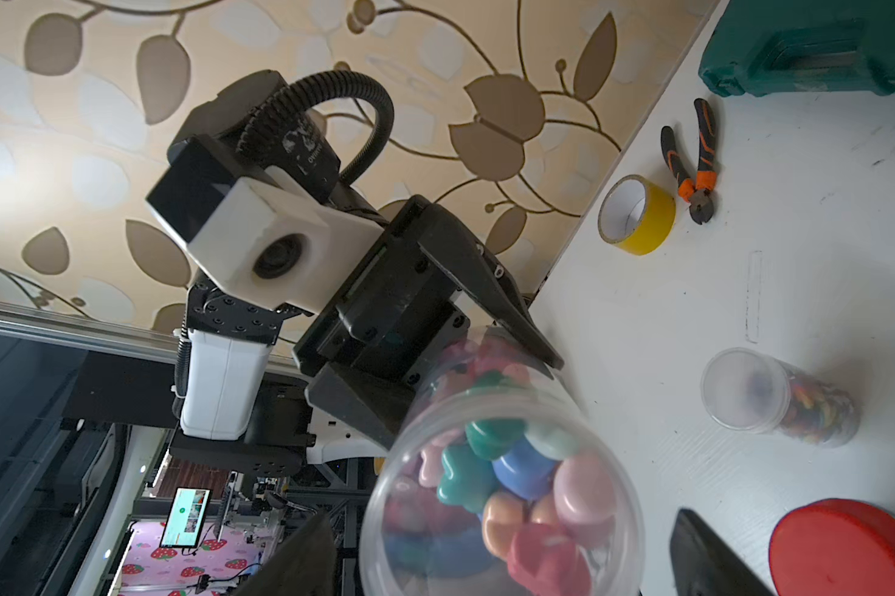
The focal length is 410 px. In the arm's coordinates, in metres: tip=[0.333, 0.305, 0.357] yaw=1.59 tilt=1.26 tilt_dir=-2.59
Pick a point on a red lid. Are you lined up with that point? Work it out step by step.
Red lid: pixel (860, 582)
Going straight down, the gripper lands at: (878, 545)
Offset right in the picture ≈ -0.013 m
Offset up in the picture ≈ -0.015 m
Picture right, in the arm's axes = (cos(yaw), sin(yaw)) = (cos(1.59), sin(1.59)) = (-0.019, 1.000)
Picture up, in the arm's axes = (-sin(yaw), cos(yaw)) = (-1.000, -0.019)
Move = offset right × picture right + offset up × picture up = -0.013 × (-0.019, 1.000) + (-0.015) × (-1.000, -0.019) = (0.015, -0.013) m
Goal = tip + move = (0.333, 0.305) + (0.015, -0.013) = (0.348, 0.292) m
Length of the move = √(0.015² + (-0.013)²) = 0.01985 m
Lined up (within 0.02 m)? 0.01985 < 0.02, so yes
